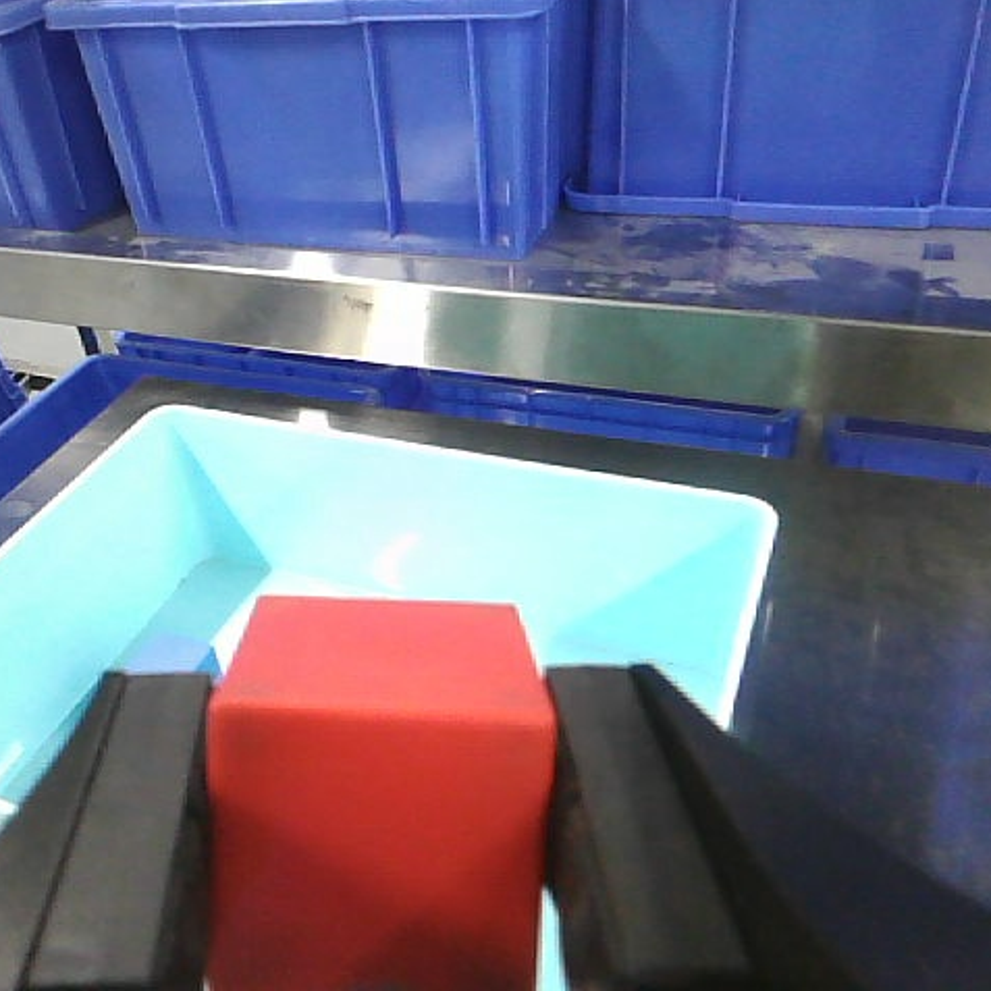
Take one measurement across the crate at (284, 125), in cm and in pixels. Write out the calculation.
True span ≈ 33.0 cm
Edges: (106, 125), (580, 125)
Span in the image = 580 - 106 = 474 px
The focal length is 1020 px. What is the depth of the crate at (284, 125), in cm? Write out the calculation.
Depth = focal length * true span / span in the image = 1020 * 33.0 / 474 = 71.0 cm
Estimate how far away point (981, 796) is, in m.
0.41
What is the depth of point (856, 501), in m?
0.56
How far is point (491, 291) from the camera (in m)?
0.60
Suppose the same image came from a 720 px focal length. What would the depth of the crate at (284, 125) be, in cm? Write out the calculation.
Depth = focal length * true span / span in the image = 720 * 33.0 / 474 = 50.1 cm
